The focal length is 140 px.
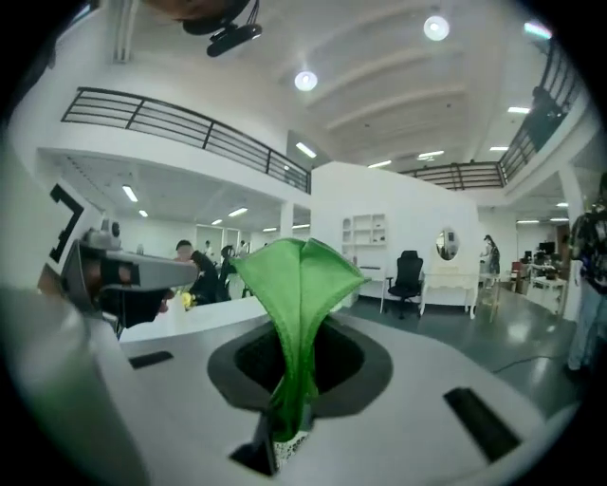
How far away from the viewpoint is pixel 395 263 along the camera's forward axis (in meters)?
2.50

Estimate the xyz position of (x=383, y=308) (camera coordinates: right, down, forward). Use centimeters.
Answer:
(151.5, 127.1, 235.6)

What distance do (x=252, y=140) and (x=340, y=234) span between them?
2.96 meters

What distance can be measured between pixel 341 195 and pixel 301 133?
2535mm

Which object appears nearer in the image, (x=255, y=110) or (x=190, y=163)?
(x=190, y=163)

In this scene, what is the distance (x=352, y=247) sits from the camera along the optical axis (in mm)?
2997

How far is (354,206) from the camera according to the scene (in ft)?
10.26

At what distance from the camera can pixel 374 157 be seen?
591.3cm

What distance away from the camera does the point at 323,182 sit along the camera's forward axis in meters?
3.72

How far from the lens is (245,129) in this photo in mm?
2679

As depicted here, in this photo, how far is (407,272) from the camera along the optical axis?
225.0 cm

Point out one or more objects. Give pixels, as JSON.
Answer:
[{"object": "green cloth", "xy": [298, 284]}]

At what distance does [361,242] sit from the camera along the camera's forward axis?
2902mm

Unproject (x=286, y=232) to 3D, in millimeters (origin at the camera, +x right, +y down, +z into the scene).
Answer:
(-403, -213, 3426)

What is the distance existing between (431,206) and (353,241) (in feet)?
5.64

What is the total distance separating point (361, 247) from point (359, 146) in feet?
16.91

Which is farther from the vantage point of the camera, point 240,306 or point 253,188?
point 253,188

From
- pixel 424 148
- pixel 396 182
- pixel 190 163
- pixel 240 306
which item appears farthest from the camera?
pixel 424 148
